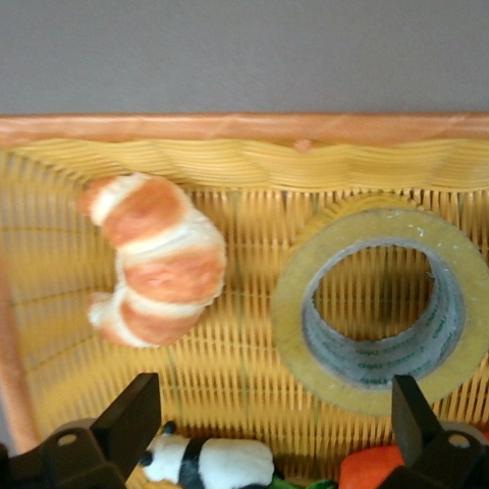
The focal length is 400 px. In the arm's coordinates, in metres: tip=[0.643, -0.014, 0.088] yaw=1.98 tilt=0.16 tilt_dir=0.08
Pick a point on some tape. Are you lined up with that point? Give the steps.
Tape: pixel (384, 303)
Where the gripper would land: (283, 356)
Offset right in the image ≈ 0.058 m
Offset up in the image ≈ 0.009 m
Image right, in the arm's axes = (cos(yaw), sin(yaw)) = (cos(1.98), sin(1.98)) = (-0.398, 0.917)
Image up, in the arm's axes = (-sin(yaw), cos(yaw)) = (-0.917, -0.398)
Move = offset right * image right + offset up * image up = 0.058 * (-0.398, 0.917) + 0.009 * (-0.917, -0.398) = (-0.031, 0.050) m
New position = tip + move = (0.643, -0.014) + (-0.031, 0.050) = (0.612, 0.036) m
Length of the move = sqrt((-0.031)^2 + 0.050^2) = 0.059 m
Lined up (within 0.02 m)? 0.059 >= 0.02, so no
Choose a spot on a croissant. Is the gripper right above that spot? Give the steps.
Croissant: pixel (157, 260)
Where the gripper would land: (283, 356)
Offset right in the image ≈ -0.060 m
Offset up in the image ≈ 0.051 m
Image right, in the arm's axes = (cos(yaw), sin(yaw)) = (cos(1.98), sin(1.98)) = (-0.398, 0.917)
Image up, in the arm's axes = (-sin(yaw), cos(yaw)) = (-0.917, -0.398)
Move = offset right * image right + offset up * image up = -0.060 * (-0.398, 0.917) + 0.051 * (-0.917, -0.398) = (-0.023, -0.075) m
New position = tip + move = (0.643, -0.014) + (-0.023, -0.075) = (0.620, -0.089) m
Length of the move = sqrt((-0.023)^2 + (-0.075)^2) = 0.078 m
Lined up (within 0.02 m)? 0.078 >= 0.02, so no
